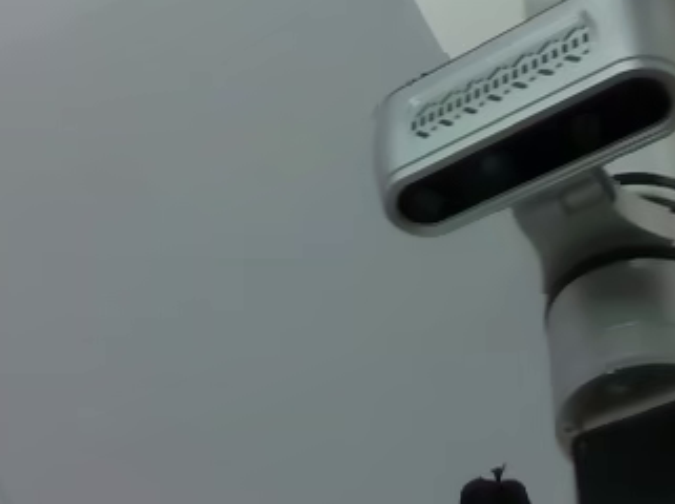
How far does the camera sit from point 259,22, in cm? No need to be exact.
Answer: 91 cm
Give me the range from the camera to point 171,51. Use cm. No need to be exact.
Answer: 93 cm
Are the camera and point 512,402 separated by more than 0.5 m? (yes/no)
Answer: Yes
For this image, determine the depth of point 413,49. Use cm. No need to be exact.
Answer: 89 cm
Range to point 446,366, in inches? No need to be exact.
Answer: 35 in
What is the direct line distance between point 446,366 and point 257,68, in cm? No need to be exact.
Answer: 25 cm
